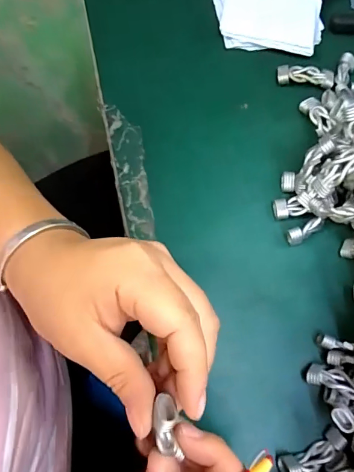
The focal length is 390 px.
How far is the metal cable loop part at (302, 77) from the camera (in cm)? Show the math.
Endpoints: (276, 74), (334, 79)
Actual span ~ 4.7 cm
Apparent span = sqrt((334 - 276)**2 + (79 - 74)**2) = 58 px
Distance from the camera = focal length * actual span / apparent span = 390 * 4.7 / 58 = 31.6 cm
